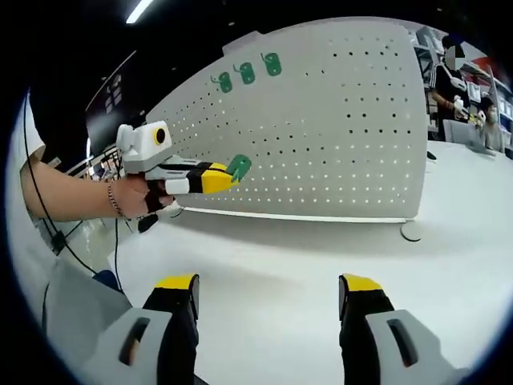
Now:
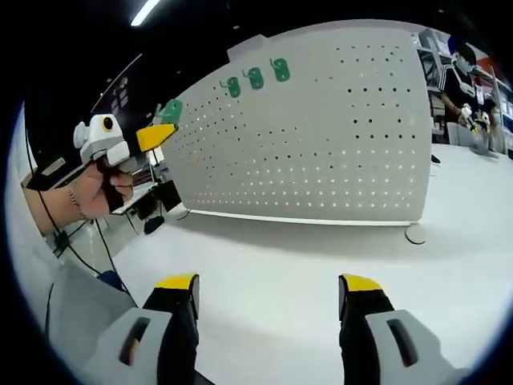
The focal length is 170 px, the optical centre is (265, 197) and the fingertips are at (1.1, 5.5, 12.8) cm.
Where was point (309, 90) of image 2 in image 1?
[301, 84]
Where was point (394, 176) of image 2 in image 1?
[389, 172]
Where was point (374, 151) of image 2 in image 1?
[369, 146]
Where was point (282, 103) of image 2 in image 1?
[274, 97]
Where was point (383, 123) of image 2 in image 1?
[377, 117]
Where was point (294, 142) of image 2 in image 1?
[286, 137]
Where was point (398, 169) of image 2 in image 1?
[393, 164]
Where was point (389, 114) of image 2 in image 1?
[384, 108]
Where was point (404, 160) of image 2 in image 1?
[399, 154]
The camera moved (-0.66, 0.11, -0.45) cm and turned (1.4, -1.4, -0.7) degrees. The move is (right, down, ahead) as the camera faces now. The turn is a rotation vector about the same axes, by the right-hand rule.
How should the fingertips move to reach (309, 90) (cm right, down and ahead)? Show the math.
Same point in image 1: (301, 84)
Lens distortion: too large to triangulate
Depth by eye ≈ 23.2 cm
Right of the camera ≈ 7.0 cm
Down from the camera ≈ -17.6 cm
Offset = (right, down, depth) - fingertips = (7.0, -17.6, 23.2) - (1.1, 5.5, 12.8) = (5.9, -23.1, 10.4) cm
Would closing now pinch that exact spot? no
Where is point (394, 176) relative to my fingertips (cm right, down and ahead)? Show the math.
Same point in image 1: (389, 172)
Lens distortion: too large to triangulate
Depth by eye ≈ 23.3 cm
Right of the camera ≈ 22.5 cm
Down from the camera ≈ -3.6 cm
Offset = (right, down, depth) - fingertips = (22.5, -3.6, 23.3) - (1.1, 5.5, 12.8) = (21.4, -9.1, 10.5) cm
Would closing now pinch that exact spot? no
